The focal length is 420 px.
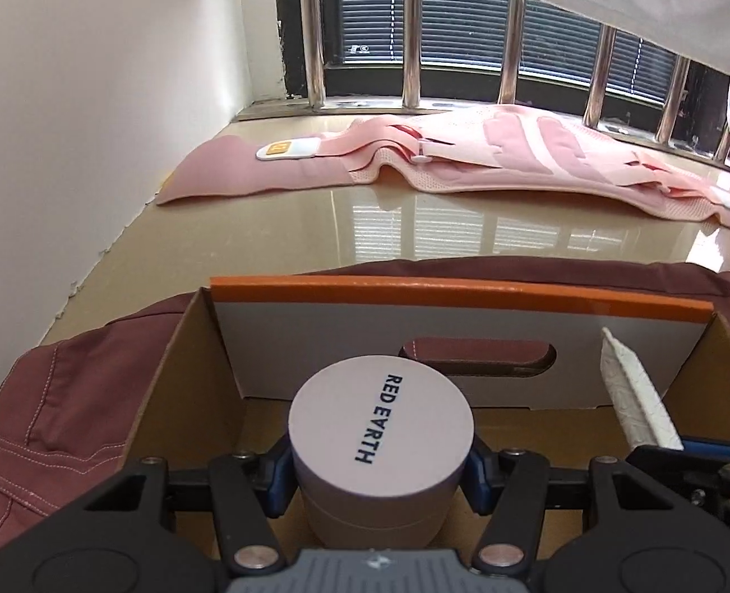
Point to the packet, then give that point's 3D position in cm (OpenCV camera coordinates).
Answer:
(636, 397), at (9.5, 3.4, 12.1)

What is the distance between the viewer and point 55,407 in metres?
0.187

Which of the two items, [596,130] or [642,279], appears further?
[596,130]

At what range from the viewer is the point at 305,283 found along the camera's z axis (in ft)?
0.503

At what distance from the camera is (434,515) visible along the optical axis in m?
0.108

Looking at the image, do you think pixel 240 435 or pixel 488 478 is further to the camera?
pixel 240 435

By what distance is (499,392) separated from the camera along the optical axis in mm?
185

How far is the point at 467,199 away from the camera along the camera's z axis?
35.5 centimetres

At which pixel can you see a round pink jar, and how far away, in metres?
(381, 431), 0.111 metres

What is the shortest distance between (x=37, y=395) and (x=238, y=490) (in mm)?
202

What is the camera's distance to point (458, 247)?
0.305 m

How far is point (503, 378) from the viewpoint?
7.05 inches

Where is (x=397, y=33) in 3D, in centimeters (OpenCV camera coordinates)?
(4.6, -41.0, 55.9)

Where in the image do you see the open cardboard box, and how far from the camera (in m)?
(462, 296), 0.151 m

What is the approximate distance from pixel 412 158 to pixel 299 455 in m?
0.349

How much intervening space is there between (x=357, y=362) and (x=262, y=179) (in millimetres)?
316

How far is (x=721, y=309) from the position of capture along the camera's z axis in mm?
237

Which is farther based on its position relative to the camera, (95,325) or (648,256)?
(648,256)

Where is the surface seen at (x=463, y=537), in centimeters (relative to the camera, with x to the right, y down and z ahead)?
(3.9, 9.6, 14.6)

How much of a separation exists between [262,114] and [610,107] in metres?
0.554
